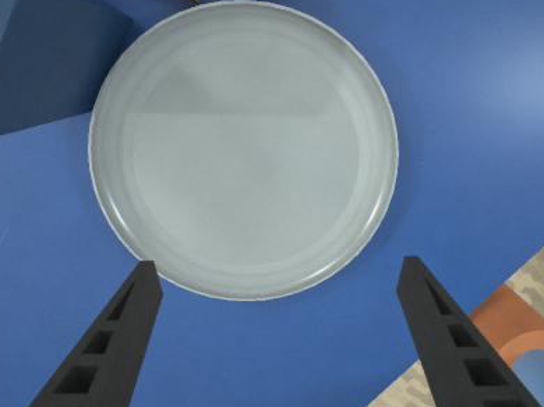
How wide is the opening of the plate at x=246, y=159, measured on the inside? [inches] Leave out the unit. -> 9.9
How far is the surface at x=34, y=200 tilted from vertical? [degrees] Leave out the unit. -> 90
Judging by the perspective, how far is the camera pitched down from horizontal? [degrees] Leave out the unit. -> 69
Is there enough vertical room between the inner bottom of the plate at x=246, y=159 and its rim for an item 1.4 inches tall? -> no
